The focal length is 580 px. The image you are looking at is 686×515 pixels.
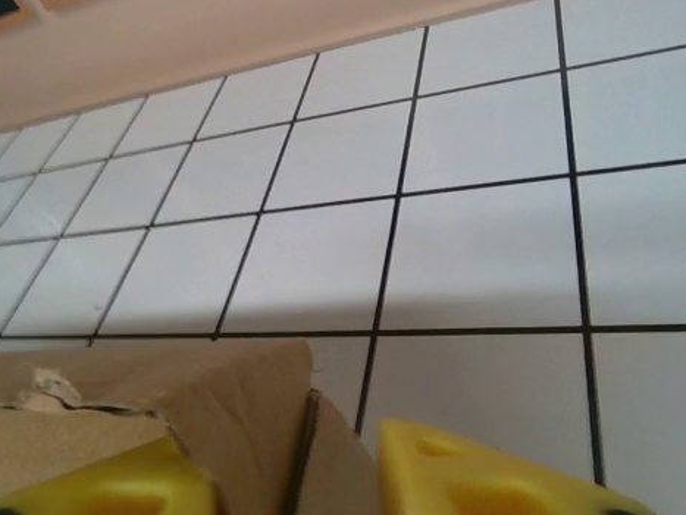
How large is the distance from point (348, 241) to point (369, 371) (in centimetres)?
9.2

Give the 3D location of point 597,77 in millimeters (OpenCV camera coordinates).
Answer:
(159, -114, 373)

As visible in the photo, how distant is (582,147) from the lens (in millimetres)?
339

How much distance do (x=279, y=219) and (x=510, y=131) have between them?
0.158 meters

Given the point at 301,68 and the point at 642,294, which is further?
the point at 301,68

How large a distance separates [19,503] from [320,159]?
0.369 m

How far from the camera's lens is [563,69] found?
388 mm

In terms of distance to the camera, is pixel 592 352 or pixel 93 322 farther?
pixel 93 322

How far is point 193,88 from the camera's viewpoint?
1.857ft

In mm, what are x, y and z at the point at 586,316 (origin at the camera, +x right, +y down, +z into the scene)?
(110, 26, 273)

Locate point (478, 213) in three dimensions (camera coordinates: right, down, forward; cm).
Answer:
(7.6, -2.5, 33.5)

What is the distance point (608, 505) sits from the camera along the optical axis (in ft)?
0.221

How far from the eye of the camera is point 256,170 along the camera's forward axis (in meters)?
0.438

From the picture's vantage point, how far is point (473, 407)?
263 millimetres

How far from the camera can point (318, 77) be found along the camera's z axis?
495mm

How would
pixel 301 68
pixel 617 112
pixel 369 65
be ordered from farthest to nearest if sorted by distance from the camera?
pixel 301 68 → pixel 369 65 → pixel 617 112

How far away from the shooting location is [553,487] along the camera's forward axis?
2.80 inches

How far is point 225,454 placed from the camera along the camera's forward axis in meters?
0.074

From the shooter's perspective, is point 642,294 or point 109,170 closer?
point 642,294

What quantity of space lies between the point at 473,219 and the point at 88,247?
30.3cm

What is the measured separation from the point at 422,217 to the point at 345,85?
0.175 metres

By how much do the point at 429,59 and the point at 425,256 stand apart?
0.198 m

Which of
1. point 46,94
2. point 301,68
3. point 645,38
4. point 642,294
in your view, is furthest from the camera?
point 46,94
